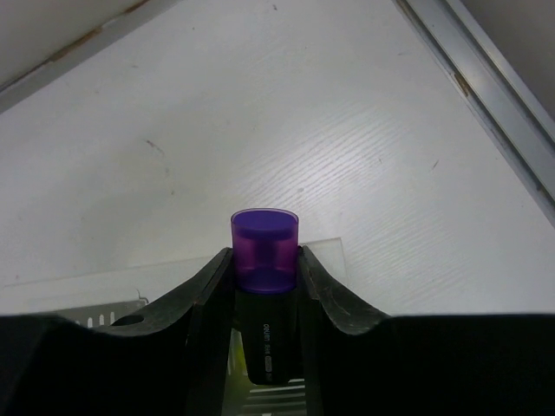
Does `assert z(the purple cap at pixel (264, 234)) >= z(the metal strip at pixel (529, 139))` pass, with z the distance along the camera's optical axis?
no
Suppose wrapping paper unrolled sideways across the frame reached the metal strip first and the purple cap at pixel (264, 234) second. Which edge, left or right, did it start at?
right
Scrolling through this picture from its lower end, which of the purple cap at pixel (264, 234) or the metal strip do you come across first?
the purple cap
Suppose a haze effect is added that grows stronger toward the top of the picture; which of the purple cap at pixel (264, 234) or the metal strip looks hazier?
the metal strip
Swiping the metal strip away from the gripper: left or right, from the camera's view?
right
